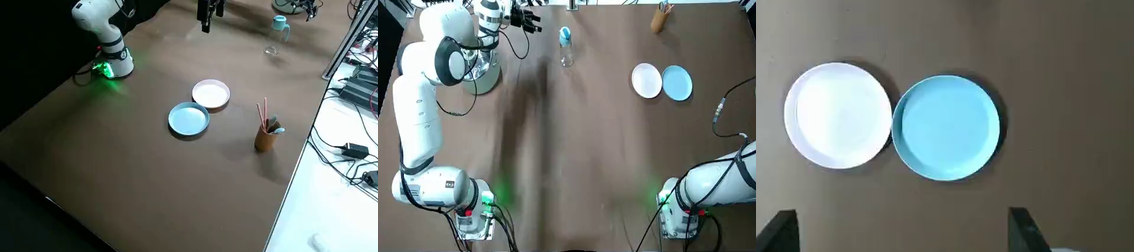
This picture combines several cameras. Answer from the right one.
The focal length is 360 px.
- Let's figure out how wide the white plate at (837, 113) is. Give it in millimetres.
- 185 mm
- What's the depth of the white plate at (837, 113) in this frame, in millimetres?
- 617 mm
